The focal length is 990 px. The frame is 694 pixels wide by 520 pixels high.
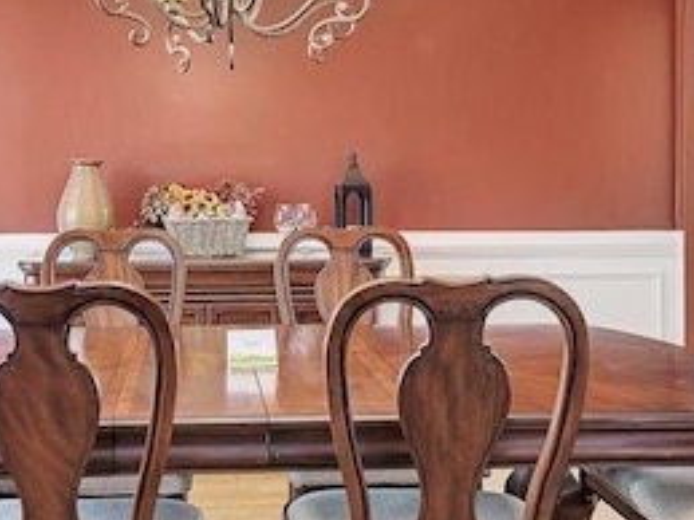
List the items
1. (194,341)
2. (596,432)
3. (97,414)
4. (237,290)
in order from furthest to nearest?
(237,290)
(194,341)
(596,432)
(97,414)

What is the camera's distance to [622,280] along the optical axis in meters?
4.55

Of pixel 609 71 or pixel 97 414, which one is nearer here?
pixel 97 414

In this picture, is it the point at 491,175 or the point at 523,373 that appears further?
the point at 491,175

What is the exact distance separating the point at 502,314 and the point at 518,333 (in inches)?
68.6

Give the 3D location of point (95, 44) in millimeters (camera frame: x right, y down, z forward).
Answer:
(-1085, -929, 4108)

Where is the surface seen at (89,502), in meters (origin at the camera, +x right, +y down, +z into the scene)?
(-0.57, 0.53, 2.16)

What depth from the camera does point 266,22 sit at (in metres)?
4.32

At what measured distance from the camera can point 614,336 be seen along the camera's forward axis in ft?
9.23

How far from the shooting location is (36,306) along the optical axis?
5.04 ft

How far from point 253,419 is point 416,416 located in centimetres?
34

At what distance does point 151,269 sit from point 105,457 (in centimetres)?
197

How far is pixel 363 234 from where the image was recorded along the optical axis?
3.08 m

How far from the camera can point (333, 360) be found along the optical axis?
5.46ft

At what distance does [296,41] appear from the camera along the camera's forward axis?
4.23m

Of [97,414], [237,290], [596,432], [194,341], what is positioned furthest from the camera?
[237,290]

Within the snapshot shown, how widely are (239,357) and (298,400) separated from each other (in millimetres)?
416

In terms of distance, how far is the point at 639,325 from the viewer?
458 cm

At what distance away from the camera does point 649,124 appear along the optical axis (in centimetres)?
452

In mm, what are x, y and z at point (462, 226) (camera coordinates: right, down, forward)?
(493, -155, 4426)

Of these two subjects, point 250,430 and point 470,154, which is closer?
point 250,430

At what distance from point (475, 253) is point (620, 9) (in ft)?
4.12

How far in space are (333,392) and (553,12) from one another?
10.4ft
